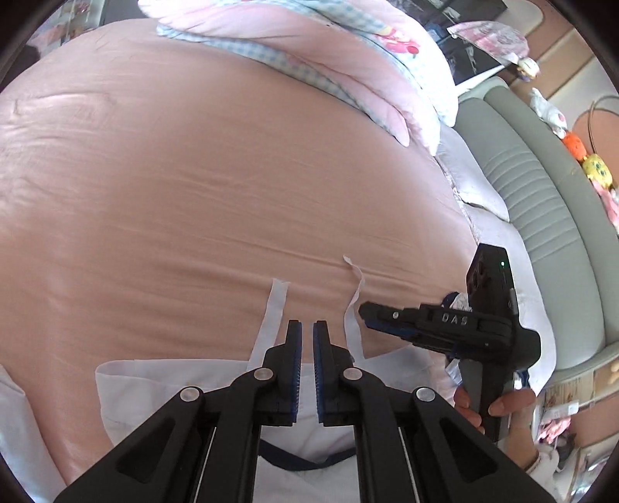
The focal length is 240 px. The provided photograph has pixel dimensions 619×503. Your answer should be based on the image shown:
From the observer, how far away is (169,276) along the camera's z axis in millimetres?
173

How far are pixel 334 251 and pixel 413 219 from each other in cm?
22.0

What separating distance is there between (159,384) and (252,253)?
14.2 cm

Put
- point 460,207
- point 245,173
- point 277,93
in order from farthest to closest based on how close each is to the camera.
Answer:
point 460,207
point 277,93
point 245,173

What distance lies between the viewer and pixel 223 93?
32.2cm

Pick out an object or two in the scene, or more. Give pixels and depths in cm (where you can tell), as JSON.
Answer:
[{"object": "peach sheet", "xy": [194, 174], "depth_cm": 22.6}, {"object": "grey-green padded headboard", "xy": [542, 194]}, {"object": "white garment", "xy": [194, 380], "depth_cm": 14.5}, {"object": "flat strap", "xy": [277, 310], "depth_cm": 20.6}]

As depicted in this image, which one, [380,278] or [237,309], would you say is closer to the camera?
[237,309]

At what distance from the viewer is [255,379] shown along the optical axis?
0.074 metres

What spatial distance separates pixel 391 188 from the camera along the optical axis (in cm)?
41.3

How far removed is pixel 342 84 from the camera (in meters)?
0.473

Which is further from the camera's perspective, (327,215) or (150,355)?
(327,215)

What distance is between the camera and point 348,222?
306 mm

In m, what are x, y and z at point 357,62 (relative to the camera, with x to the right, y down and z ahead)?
(0.116, -0.464, 0.393)

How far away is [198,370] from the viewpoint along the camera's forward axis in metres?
0.150

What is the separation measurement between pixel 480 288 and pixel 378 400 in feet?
0.585

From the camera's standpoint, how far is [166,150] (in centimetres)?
22.1

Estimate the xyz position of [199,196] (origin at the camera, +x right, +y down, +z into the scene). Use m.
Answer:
(-0.109, -0.069, 0.219)

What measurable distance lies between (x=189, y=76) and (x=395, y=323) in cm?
52.4
